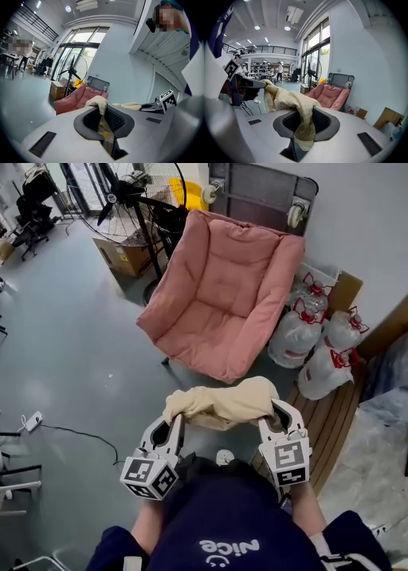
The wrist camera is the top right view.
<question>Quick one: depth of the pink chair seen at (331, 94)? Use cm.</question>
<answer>Approx. 79.7 cm</answer>
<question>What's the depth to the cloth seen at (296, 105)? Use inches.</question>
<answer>Approx. 3.3 in</answer>
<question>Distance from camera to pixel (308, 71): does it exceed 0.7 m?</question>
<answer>Yes</answer>
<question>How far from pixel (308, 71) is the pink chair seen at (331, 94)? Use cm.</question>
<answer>Approx. 77.8 cm</answer>
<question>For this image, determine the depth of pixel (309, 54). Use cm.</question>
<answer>Approx. 325.0 cm</answer>
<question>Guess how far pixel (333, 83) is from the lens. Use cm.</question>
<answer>Approx. 117.7 cm</answer>
